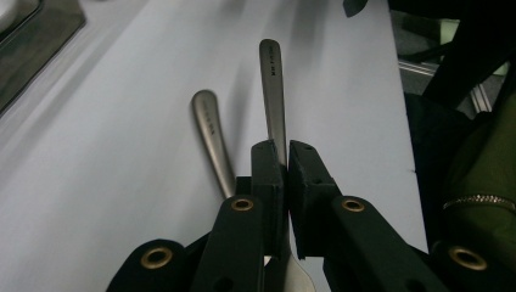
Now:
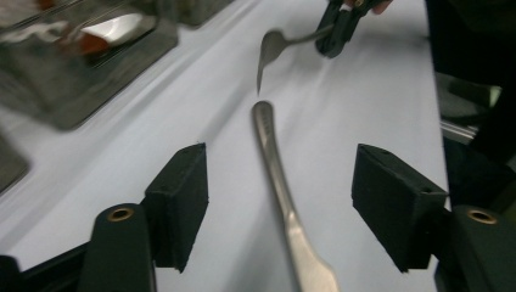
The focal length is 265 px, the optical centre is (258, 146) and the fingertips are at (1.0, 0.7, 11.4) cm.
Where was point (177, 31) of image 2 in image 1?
[79, 4]
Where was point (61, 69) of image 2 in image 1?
out of view
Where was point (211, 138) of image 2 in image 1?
[144, 148]
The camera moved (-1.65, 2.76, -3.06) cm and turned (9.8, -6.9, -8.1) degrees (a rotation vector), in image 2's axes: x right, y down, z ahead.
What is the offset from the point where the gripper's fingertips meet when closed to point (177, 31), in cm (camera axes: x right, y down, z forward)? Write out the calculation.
In image 1: (79, 4)
Lens distortion: small
Without the rotation = (79, 4) rotated by (-9.8, 6.9, 8.1) degrees = (149, 47)
Shift in x = 149 - 177 = -28 px
Pixels from centre = 149 - 258 = -109 px
Depth = (focal length * move right - pixels from centre * move ahead) / shift = (265 * (-1.65) - (-109) * (-3.06)) / (-28) = (-437.25 - 333.54) / (-28) = -770.79 / (-28) = 27.5 cm
Right of the camera = (x - centre x) * depth / focal length = (177 - 258) * 27.5 / 265 = -8.4 cm
Down from the camera = (y - centre y) * depth / focal length = (31 - 146) * 27.5 / 265 = -11.9 cm
From the fingertips = (right, down, depth) - fingertips = (-8.4, -11.9, 27.5) - (1.0, 0.7, 11.4) = (-9.4, -12.6, 16.1) cm
Is that point where the fingertips would close? no
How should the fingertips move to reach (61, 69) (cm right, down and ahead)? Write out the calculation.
In image 1: out of view, so can't triangulate
Depth ~ 16.4 cm
Right of the camera = (x - centre x) * depth / focal length = (61 - 258) * 16.4 / 265 = -12.2 cm
Down from the camera = (y - centre y) * depth / focal length = (69 - 146) * 16.4 / 265 = -4.8 cm
From the fingertips = (right, down, depth) - fingertips = (-12.2, -4.8, 16.4) - (1.0, 0.7, 11.4) = (-13.2, -5.5, 5.0) cm
Is that point where the fingertips would close? no
